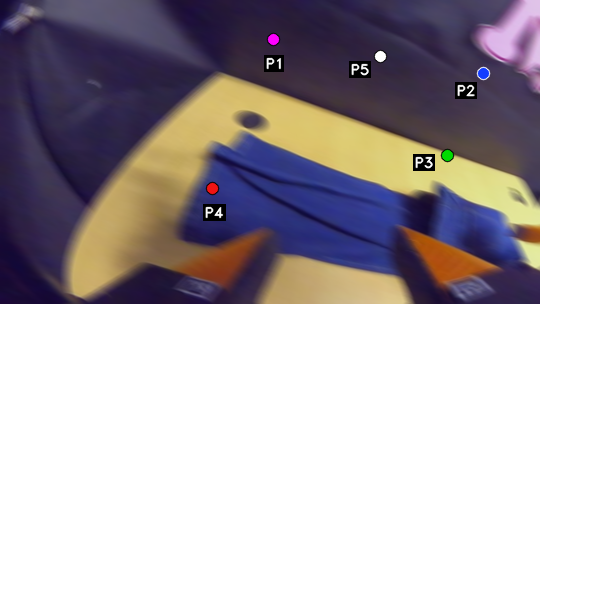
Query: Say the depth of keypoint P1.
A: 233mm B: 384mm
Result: B
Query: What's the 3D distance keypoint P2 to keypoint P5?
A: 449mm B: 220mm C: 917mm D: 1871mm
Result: B
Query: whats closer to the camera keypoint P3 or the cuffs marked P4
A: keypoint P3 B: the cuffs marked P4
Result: B
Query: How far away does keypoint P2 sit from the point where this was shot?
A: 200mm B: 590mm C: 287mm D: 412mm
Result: C
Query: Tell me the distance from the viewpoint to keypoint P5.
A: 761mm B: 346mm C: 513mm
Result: B
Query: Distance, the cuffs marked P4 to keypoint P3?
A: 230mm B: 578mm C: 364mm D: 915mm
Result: B
